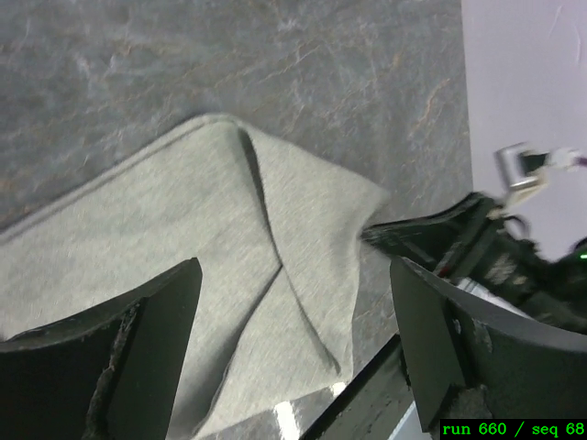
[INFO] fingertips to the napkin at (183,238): 14.1 cm
